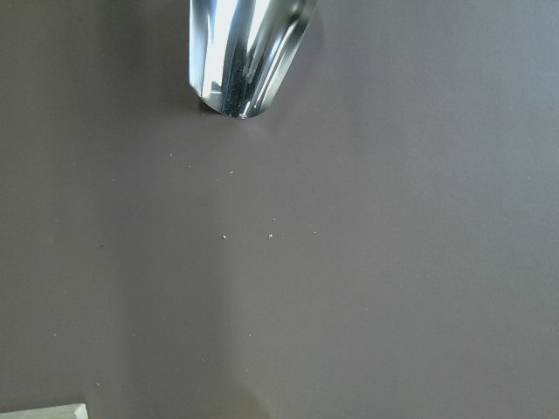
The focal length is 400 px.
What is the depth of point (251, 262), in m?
0.35
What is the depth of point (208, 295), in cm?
34.8
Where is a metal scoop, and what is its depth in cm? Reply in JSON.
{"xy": [245, 41], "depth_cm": 31.9}
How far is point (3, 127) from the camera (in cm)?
34.8
